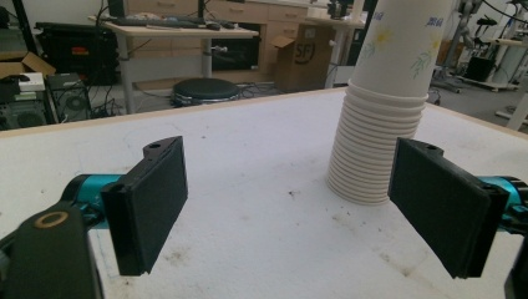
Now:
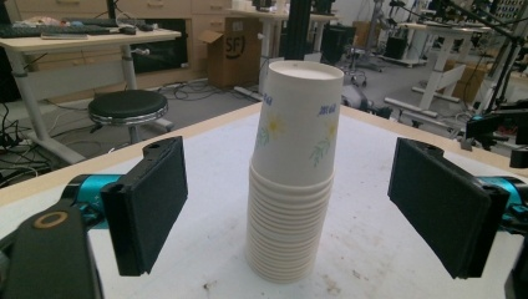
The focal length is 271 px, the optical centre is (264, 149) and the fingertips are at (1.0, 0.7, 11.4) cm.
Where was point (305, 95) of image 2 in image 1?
[415, 7]
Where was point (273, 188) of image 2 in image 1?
[371, 98]
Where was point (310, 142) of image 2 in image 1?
[413, 53]
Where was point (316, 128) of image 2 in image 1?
[421, 40]
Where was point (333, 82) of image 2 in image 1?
out of view
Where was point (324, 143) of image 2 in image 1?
[426, 56]
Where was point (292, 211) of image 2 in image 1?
[386, 122]
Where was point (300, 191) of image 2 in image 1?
[397, 100]
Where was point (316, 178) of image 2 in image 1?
[414, 92]
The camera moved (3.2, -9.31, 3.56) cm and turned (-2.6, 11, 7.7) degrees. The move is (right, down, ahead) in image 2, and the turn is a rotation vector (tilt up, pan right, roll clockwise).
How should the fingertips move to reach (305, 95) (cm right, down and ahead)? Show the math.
Same point in image 1: (415, 7)
Lens distortion: small
Without the rotation = (415, 7) rotated by (2.6, -11, -7.7) degrees = (336, -12)
Shift in y = -12 − 95 = -107 px
Pixels from centre = -12 − 149 = -161 px
Depth = (focal length × move down − pixels from centre × move ahead) / shift = (271 × (-9.31) − (-161) × 3.56) / (-107) = (-2523.01 − (-573.16)) / (-107) = -1949.85 / (-107) = 18.2 cm
Right of the camera = (x − centre x) × depth / focal length = (305 − 264) × 18.2 / 271 = 2.8 cm
Down from the camera = (y − centre y) × depth / focal length = (95 − 149) × 18.2 / 271 = -3.6 cm
From the fingertips = (right, down, depth) − fingertips = (2.8, -3.6, 18.2) − (1.0, 0.7, 11.4) = (1.8, -4.3, 6.8) cm
Between the fingers? no
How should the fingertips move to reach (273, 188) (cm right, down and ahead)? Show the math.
Same point in image 1: (371, 98)
Lens distortion: small
Without the rotation = (371, 98) rotated by (2.6, -11, -7.7) degrees = (307, 78)
Shift in y = 78 − 188 = -110 px
Pixels from centre = 78 − 149 = -71 px
Depth = (focal length × move down − pixels from centre × move ahead) / shift = (271 × (-9.31) − (-71) × 3.56) / (-110) = (-2523.01 − (-252.76)) / (-110) = -2270.25 / (-110) = 20.6 cm
Right of the camera = (x − centre x) × depth / focal length = (273 − 264) × 20.6 / 271 = 0.7 cm
Down from the camera = (y − centre y) × depth / focal length = (188 − 149) × 20.6 / 271 = 3.0 cm
From the fingertips = (right, down, depth) − fingertips = (0.7, 3.0, 20.6) − (1.0, 0.7, 11.4) = (-0.3, 2.3, 9.2) cm
Between the fingers? no
